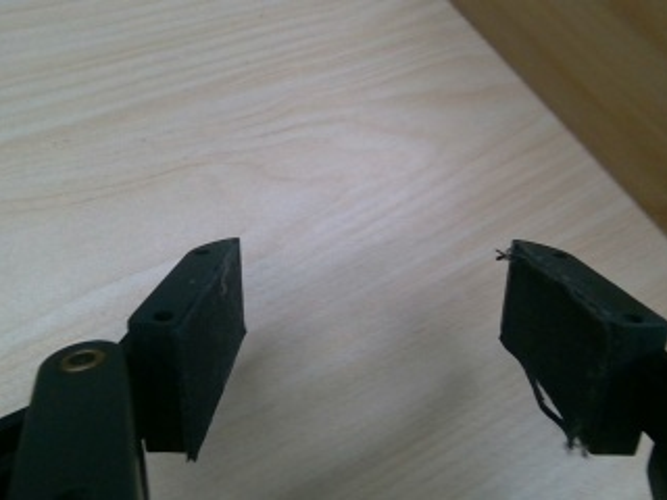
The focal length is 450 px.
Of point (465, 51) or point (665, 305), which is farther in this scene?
point (465, 51)

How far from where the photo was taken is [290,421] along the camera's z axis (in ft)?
0.344

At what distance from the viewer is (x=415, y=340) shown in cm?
11.6

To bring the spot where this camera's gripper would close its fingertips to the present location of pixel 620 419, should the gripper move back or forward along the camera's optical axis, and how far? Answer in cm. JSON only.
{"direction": "back", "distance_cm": 4.5}

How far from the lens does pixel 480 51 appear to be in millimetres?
171

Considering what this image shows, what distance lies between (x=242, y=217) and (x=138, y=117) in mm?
52

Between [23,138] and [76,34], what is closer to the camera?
[23,138]

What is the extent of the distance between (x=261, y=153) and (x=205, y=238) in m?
0.034

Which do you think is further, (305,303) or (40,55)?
(40,55)

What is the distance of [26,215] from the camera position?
0.417ft

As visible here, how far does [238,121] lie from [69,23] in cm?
8.0

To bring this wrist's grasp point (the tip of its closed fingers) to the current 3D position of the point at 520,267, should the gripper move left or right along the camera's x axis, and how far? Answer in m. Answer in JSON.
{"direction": "right", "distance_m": 0.026}

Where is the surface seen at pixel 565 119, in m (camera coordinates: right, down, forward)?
(0.079, -0.045, 0.153)

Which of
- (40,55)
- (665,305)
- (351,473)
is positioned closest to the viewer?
(351,473)

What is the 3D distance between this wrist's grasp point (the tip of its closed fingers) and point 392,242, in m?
0.019

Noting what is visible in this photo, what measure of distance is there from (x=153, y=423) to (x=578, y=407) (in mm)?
67

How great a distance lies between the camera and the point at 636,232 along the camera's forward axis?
0.445 ft

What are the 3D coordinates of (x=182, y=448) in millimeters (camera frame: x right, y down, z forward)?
(-23, 31, 70)

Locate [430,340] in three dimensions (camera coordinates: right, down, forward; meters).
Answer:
(0.025, 0.023, 0.116)

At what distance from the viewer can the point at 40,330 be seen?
0.112m

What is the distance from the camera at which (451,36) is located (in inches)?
6.87

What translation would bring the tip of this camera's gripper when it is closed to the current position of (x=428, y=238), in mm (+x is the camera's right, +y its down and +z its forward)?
(17, -11, 17)

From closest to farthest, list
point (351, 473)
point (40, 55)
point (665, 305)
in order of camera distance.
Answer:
point (351, 473)
point (665, 305)
point (40, 55)

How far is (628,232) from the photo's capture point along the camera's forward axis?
0.135 m

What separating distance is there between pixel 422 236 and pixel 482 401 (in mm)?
47

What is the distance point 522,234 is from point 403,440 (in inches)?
2.72

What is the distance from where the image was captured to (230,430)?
103mm
